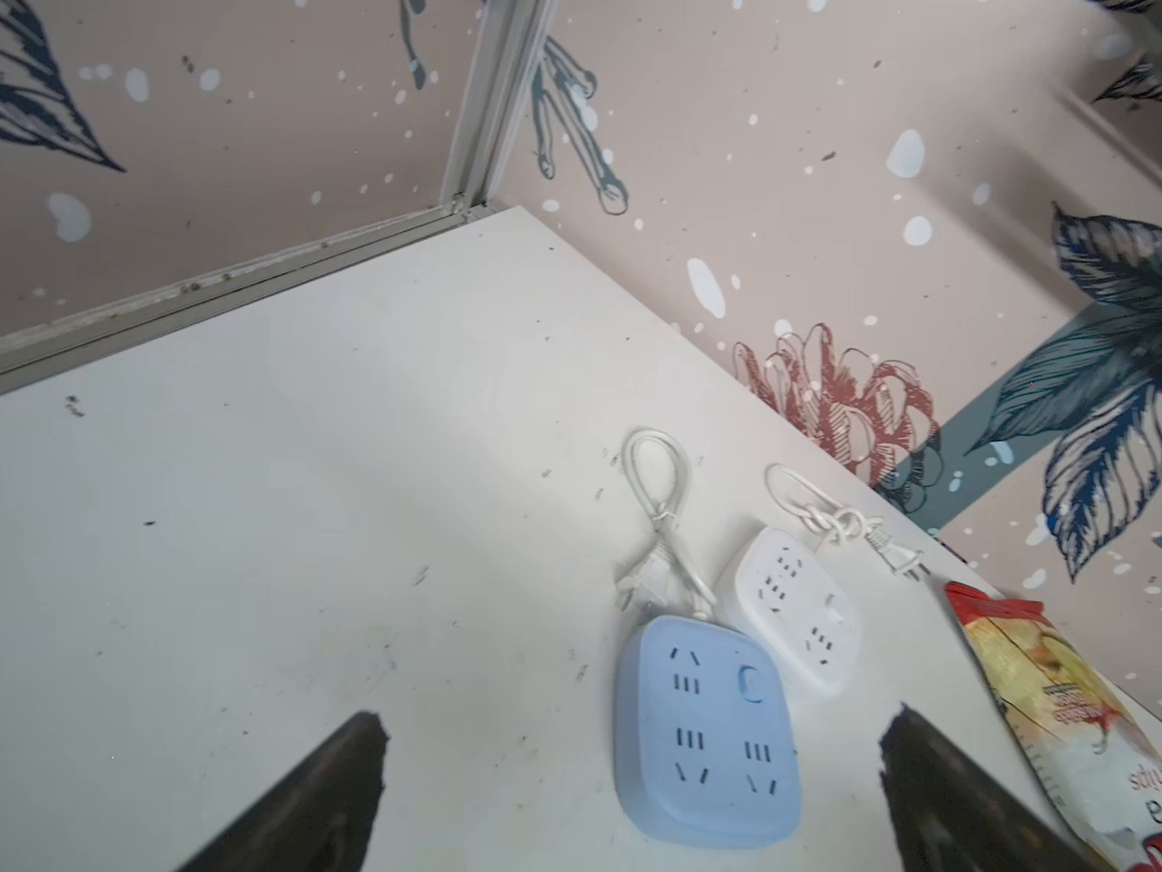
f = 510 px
(1) How far back from the lens is the power strip at <782, 601>?
a. 15.8 cm
b. 7.3 cm
c. 34.4 cm
d. 3.3 cm
Solution: c.
(2) how wide would u say the power strip at <782, 601> is
a. 20.8 cm
b. 10.4 cm
Solution: b.
